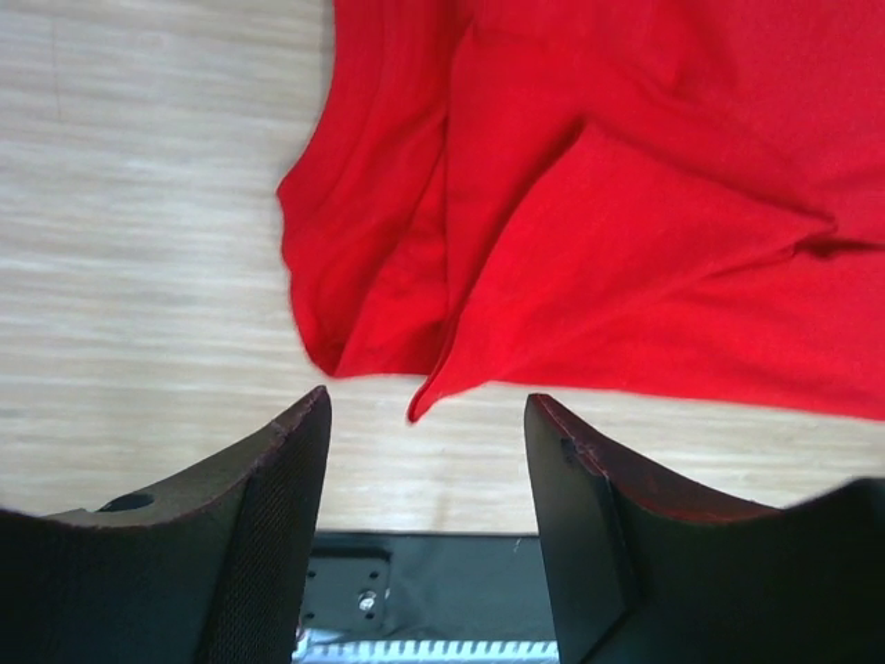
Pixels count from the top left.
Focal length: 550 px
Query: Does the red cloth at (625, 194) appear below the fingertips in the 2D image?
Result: No.
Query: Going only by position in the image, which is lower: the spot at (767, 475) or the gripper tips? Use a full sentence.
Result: The spot at (767, 475) is lower in the image.
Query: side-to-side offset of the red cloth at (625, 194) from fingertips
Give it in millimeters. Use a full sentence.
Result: In the left-right direction, the red cloth at (625, 194) is displaced from the claw by 91 millimeters right.
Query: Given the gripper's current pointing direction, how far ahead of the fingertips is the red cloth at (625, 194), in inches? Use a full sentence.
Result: Looking down the gripper's axis, the fingertips are behind the red cloth at (625, 194) by 5.2 inches.
